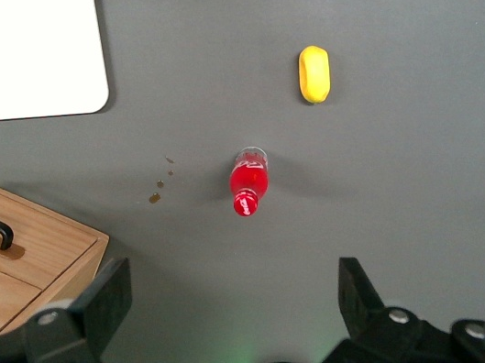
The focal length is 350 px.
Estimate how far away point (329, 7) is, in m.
0.527
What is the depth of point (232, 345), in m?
0.657
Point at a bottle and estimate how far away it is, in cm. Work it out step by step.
Location: (249, 179)
Opposite edges: (229, 181), (268, 181)
Size in the image = 268 − 229 = 39 px
Actual size ≈ 5.1 cm
Depth = focal length × actual size ÷ size in the image = 350 × 5.1 ÷ 39 = 45.8 cm
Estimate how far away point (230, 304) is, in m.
0.639
